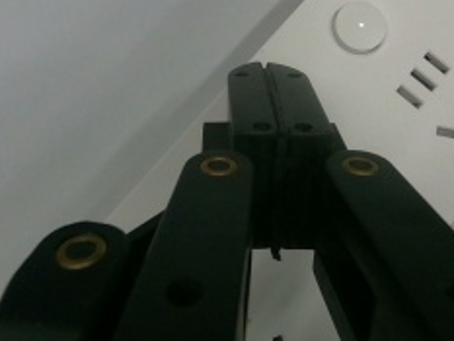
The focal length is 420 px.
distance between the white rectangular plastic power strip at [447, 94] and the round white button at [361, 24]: 3 centimetres
